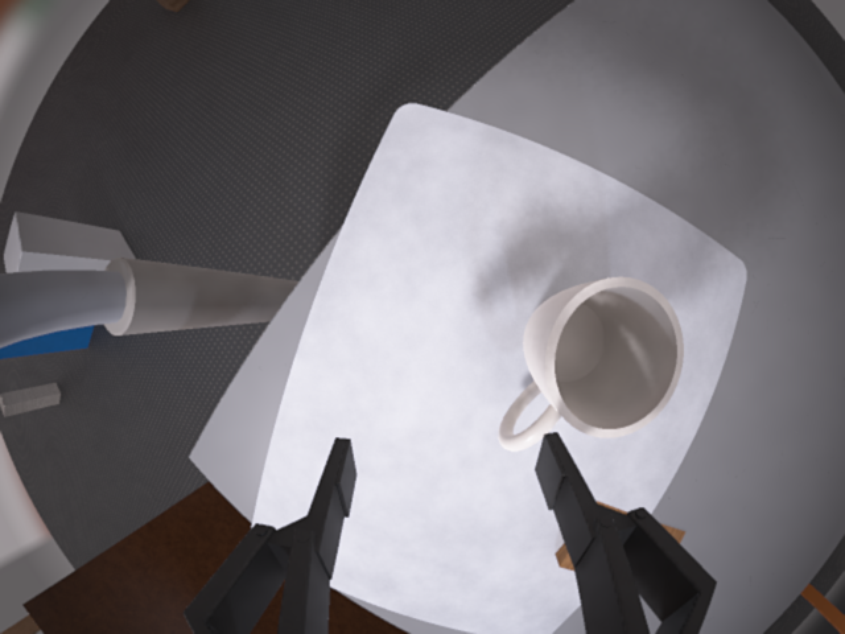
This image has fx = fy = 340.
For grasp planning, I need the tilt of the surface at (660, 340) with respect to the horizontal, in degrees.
89°.

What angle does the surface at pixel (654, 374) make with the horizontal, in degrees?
89°.

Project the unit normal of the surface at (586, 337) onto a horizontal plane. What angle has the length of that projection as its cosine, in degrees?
90°.

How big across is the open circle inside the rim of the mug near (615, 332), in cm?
7.4 centimetres.

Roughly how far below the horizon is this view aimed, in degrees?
83°.

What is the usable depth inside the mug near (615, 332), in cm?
9.1 centimetres.

